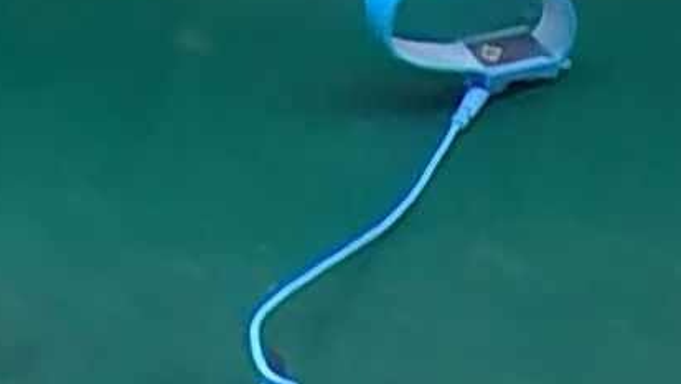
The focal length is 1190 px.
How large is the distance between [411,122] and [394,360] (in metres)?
0.114

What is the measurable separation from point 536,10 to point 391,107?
0.066 metres

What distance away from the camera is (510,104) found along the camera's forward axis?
418mm

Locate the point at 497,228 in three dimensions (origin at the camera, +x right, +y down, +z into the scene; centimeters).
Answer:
(4.9, 1.1, 37.1)

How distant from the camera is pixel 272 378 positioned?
270 mm

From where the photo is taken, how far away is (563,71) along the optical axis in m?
0.431

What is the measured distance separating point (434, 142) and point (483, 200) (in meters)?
0.032

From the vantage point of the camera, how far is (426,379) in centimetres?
31.1

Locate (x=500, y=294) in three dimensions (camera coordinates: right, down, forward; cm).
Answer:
(4.7, 3.0, 34.5)

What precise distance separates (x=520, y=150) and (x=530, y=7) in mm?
59

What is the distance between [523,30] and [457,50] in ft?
0.093

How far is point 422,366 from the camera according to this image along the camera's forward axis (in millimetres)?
316

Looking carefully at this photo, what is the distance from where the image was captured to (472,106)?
0.408m

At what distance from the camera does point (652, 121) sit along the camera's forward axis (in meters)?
0.433

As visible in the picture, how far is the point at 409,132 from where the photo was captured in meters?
0.406

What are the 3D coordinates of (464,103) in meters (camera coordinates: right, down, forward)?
(0.042, -0.030, 0.402)

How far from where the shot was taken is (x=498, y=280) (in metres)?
0.351
